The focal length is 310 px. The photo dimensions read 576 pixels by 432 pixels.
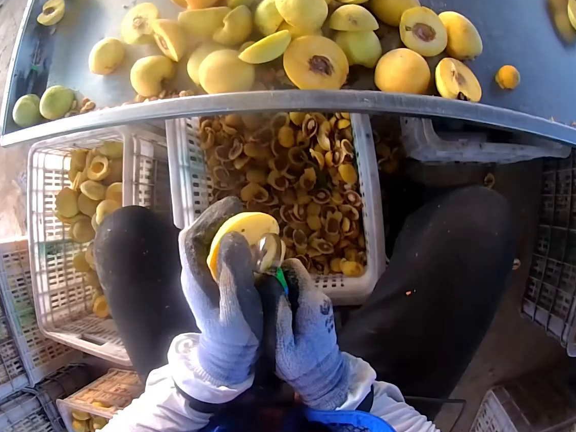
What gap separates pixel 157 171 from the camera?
0.666m

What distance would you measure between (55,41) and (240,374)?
677 mm

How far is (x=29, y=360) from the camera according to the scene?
642mm

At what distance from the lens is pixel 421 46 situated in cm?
31.4

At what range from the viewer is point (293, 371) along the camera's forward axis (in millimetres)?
244

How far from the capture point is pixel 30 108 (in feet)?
1.296

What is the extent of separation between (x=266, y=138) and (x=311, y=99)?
0.943 ft

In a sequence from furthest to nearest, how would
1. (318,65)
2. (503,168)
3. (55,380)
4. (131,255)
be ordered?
(55,380), (503,168), (131,255), (318,65)

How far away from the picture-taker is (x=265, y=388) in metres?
0.286

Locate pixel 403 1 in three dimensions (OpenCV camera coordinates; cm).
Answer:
(15.9, -26.0, 30.2)

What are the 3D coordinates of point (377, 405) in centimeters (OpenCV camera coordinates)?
(10.0, 18.5, 26.4)

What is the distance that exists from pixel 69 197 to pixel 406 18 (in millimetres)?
803

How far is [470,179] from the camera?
692 mm

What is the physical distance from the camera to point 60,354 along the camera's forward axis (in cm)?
79.3

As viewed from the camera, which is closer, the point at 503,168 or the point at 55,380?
the point at 503,168

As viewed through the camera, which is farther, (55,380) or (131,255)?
(55,380)

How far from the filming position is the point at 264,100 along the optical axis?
12.53 inches

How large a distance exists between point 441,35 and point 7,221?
60.00 inches

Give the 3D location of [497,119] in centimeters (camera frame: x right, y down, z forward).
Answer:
(24.1, -10.6, 28.0)

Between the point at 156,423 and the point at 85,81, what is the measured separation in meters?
0.519

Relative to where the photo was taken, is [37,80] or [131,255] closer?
[131,255]

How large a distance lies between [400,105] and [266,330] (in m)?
0.251

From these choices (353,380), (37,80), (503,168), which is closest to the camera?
(353,380)
